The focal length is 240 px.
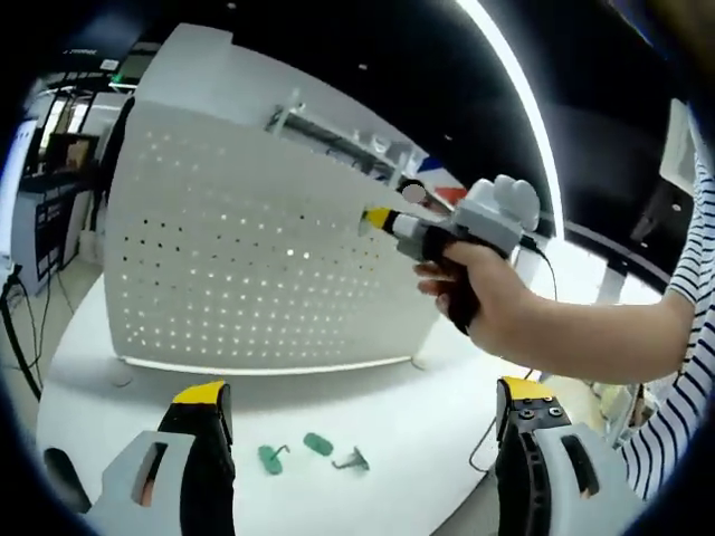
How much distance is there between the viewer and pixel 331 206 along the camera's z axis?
0.326m

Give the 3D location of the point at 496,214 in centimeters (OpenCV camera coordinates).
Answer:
(12.2, -5.3, 18.5)

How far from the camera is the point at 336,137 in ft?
7.271

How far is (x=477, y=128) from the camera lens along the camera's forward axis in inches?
94.39

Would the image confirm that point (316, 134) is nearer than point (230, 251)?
No

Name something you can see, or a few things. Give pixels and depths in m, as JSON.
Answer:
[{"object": "small metal hook", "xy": [352, 460], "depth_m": 0.269}, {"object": "white table", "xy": [425, 436], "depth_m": 0.359}, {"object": "white pegboard", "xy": [257, 268], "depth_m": 0.302}]

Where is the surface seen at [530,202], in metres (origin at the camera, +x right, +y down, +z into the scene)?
(0.154, -0.064, 0.169)

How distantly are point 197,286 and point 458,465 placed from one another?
1.674ft

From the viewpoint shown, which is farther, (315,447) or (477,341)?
(315,447)

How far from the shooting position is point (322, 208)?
12.60 inches

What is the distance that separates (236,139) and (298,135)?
2.614 m

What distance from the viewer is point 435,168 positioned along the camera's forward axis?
3.737 meters

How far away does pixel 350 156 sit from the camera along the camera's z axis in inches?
113.16

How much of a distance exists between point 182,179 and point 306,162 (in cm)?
16.0

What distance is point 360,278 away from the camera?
0.412 metres

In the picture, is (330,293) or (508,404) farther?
(330,293)

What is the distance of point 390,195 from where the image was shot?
14.74 inches

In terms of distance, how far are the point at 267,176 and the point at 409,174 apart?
116.43 inches
